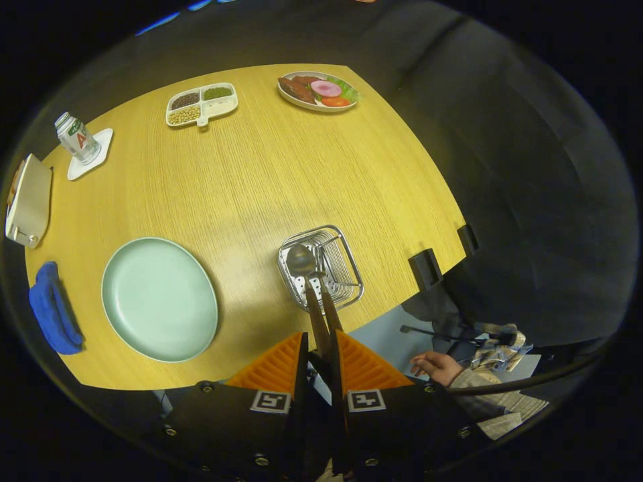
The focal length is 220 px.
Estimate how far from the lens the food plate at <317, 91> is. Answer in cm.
41.9

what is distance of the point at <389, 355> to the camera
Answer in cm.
110.9

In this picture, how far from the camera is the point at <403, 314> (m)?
1.207

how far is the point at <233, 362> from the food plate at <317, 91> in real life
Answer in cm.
67.9

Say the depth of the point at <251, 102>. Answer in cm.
38.7

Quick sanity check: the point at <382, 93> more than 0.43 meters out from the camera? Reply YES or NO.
YES

